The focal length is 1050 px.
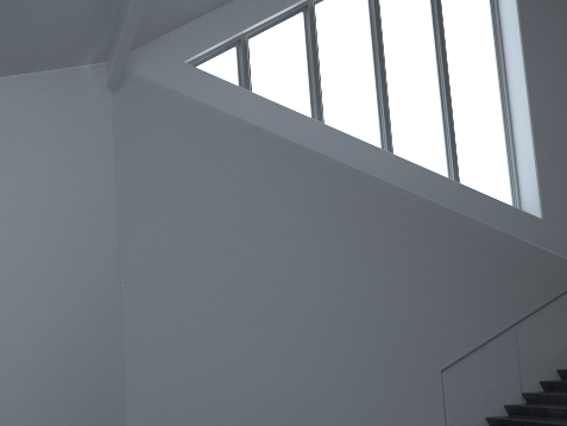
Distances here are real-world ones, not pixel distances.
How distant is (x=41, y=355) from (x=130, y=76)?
468 centimetres

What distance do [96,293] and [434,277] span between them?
229 inches

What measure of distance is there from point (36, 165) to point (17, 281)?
1583 mm

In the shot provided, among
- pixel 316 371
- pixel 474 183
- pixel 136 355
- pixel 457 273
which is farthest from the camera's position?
pixel 474 183

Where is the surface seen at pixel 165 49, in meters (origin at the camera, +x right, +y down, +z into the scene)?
(-1.78, -2.48, 15.83)

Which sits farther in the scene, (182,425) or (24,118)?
(182,425)

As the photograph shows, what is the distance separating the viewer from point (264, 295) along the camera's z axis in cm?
1592

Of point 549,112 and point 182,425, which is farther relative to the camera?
point 549,112

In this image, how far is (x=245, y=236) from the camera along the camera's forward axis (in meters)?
15.9

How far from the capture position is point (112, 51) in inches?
588

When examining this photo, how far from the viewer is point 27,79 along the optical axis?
1338 cm

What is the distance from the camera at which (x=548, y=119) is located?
1895 centimetres

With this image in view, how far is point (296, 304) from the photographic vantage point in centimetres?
1614

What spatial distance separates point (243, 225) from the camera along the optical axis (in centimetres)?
1595

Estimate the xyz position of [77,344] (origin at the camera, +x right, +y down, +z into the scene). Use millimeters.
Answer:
(-2694, 1727, 13678)

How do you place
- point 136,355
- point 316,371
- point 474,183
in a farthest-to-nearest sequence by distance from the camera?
point 474,183, point 316,371, point 136,355

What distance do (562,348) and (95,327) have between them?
8271 mm

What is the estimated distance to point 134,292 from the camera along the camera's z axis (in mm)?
14996

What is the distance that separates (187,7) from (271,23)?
2.03 metres

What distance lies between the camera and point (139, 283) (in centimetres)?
1505

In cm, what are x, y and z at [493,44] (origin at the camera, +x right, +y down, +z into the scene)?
(376, -304, 1946)

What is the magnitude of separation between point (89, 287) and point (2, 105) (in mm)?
2853

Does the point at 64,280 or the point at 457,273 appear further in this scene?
the point at 457,273
